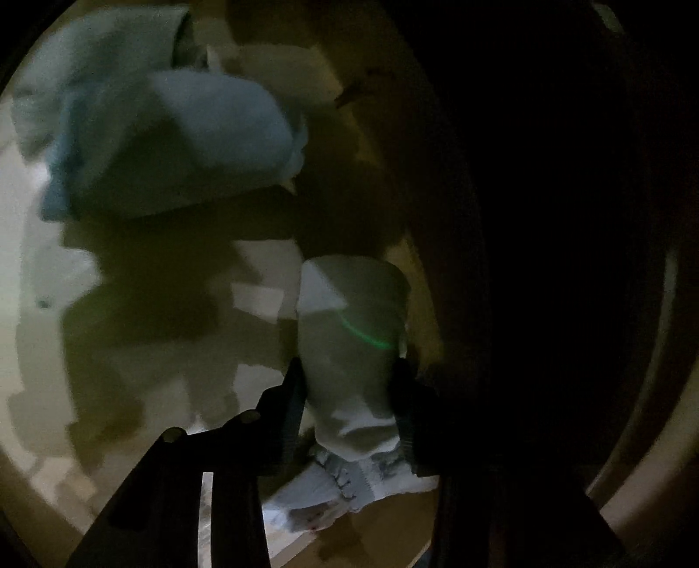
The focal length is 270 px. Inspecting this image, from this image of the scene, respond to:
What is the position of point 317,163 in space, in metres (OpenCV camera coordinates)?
(-0.017, -0.072, 0.132)

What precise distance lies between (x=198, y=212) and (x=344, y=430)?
0.352 ft

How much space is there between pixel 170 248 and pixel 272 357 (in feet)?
0.217

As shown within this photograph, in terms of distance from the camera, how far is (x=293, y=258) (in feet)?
0.411

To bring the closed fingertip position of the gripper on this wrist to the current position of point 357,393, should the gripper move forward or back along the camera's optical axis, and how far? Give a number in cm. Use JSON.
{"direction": "back", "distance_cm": 3.4}

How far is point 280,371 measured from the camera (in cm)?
12.1

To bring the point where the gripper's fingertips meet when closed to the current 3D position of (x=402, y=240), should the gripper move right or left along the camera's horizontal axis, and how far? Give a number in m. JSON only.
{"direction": "right", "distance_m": 0.033}

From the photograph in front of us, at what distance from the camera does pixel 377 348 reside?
0.310ft

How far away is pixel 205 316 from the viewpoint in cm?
9.9

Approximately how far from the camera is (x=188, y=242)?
0.094 m

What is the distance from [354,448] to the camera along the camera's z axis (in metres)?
0.100

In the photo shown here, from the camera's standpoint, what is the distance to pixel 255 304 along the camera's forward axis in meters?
0.113

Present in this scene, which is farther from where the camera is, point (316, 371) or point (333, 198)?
point (333, 198)

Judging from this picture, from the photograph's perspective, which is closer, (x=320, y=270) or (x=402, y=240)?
(x=320, y=270)

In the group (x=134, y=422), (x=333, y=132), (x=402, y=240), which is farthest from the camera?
(x=402, y=240)

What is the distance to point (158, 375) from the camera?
8.5 centimetres

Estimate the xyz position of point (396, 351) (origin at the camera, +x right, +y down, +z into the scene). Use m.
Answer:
(0.018, 0.020, 0.099)

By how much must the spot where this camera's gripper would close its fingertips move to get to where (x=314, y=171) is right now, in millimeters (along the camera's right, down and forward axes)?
(-19, -103, 2)

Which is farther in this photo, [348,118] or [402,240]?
[402,240]

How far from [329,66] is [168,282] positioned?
5.82 inches

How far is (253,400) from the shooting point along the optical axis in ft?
0.366

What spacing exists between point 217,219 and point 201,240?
1.1 centimetres

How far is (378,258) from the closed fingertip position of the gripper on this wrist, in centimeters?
6.9

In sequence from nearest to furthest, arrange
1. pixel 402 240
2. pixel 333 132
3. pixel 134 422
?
pixel 134 422, pixel 333 132, pixel 402 240

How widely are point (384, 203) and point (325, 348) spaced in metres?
0.102

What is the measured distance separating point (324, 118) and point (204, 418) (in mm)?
166

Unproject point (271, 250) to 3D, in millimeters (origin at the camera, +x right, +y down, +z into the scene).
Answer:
(-35, -21, 118)
